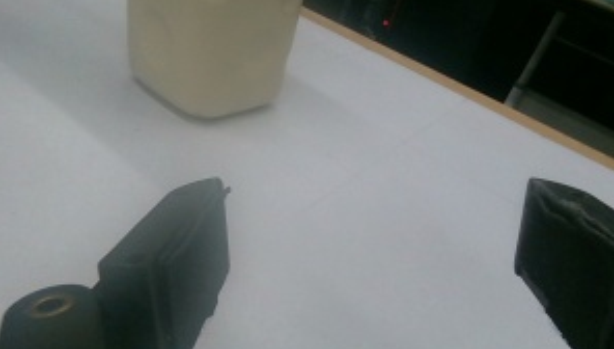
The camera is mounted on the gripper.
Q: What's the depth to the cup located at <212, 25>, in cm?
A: The depth is 24.4 cm.
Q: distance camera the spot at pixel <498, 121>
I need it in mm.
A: Looks like 409 mm.
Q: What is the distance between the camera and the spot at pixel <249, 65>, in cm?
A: Roughly 27.4 cm.
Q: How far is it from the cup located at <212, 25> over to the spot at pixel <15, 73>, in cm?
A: approx 12.7 cm
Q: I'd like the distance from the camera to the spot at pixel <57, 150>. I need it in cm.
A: The spot at pixel <57, 150> sits about 23.0 cm away.
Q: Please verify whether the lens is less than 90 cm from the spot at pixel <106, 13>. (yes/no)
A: Yes.
